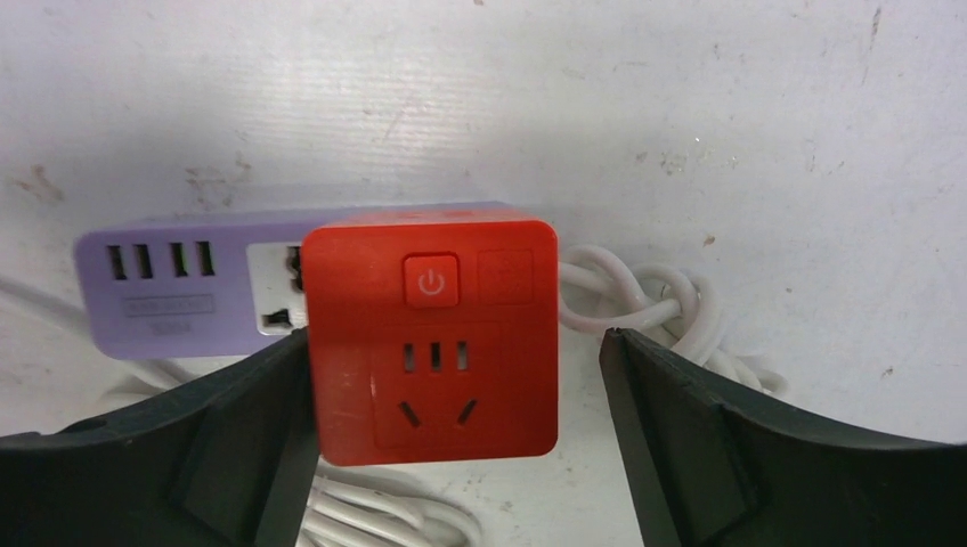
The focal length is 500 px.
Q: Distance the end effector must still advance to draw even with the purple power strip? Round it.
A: 2 cm
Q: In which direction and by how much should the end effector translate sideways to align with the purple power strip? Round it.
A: 11 cm left
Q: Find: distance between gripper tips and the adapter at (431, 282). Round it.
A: 4 cm
